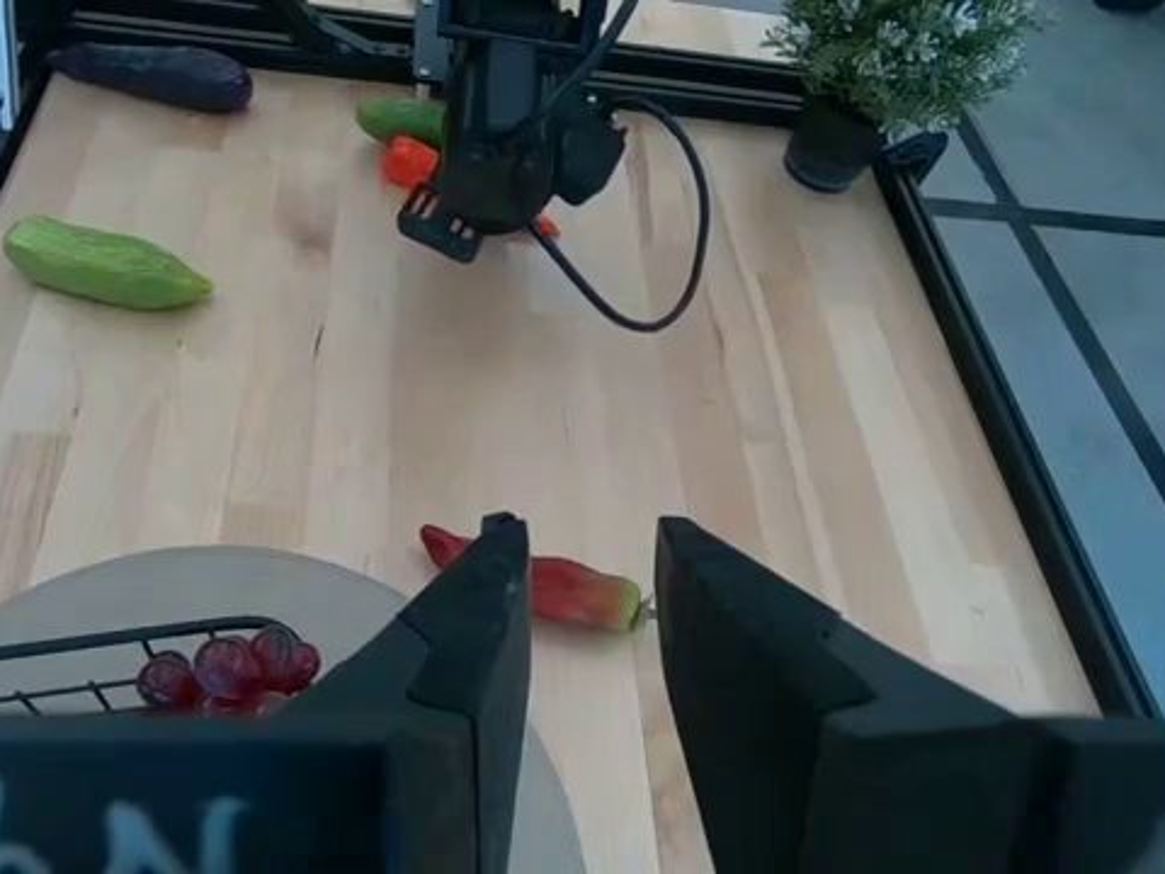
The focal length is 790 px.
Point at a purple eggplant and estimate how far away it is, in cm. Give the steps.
Position in the image: (188, 76)
Edges: (49, 58), (251, 87)
Span in the image = sqrt((251 - 49)**2 + (87 - 58)**2) = 204 px
Physical span ~ 16.3 cm
Distance from the camera = focal length * physical span / span in the image = 790 * 16.3 / 204 = 63.1 cm
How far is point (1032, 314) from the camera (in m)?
1.996
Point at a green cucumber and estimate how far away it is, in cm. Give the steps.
Position in the image: (110, 268)
Edges: (99, 299), (114, 235)
Span in the image = sqrt((114 - 99)**2 + (299 - 235)**2) = 66 px
Physical span ~ 4.2 cm
Distance from the camera = focal length * physical span / span in the image = 790 * 4.2 / 66 = 50.3 cm
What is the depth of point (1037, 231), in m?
2.191
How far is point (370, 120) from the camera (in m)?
0.618
